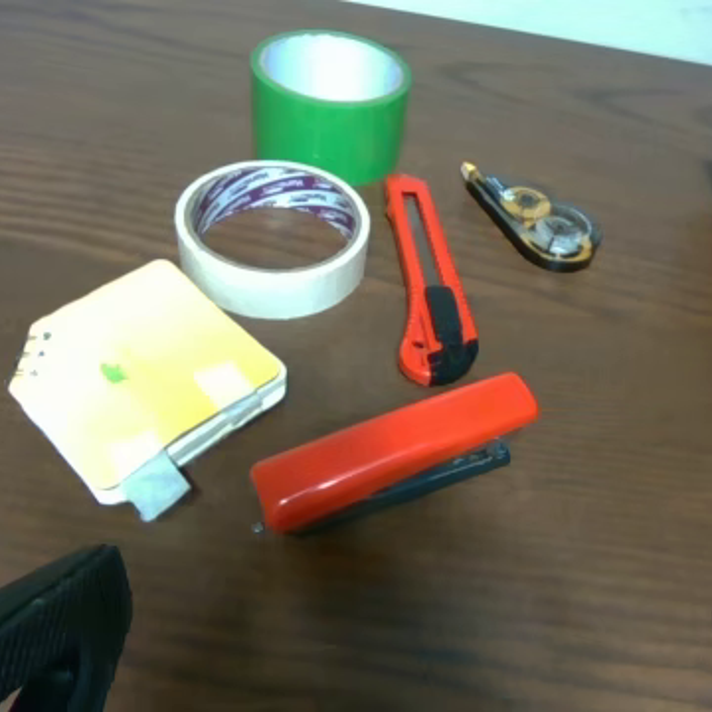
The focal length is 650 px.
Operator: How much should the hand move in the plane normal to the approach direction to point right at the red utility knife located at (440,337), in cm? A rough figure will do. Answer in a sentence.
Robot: Aligning the claw with the red utility knife located at (440,337) in the gripper's own frame takes 1 cm to the right and 5 cm down.
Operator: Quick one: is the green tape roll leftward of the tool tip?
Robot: yes
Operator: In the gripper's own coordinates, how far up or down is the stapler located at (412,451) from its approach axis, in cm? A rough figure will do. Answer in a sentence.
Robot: For the arm to point straight at the stapler located at (412,451), its up/down shift in gripper coordinates is 6 cm down.
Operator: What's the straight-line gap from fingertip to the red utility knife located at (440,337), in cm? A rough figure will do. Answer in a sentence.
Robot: Right now, the red utility knife located at (440,337) is 19 cm from the gripper tips.
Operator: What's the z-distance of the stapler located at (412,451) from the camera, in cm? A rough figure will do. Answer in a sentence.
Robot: The stapler located at (412,451) sits 23 cm from the camera.
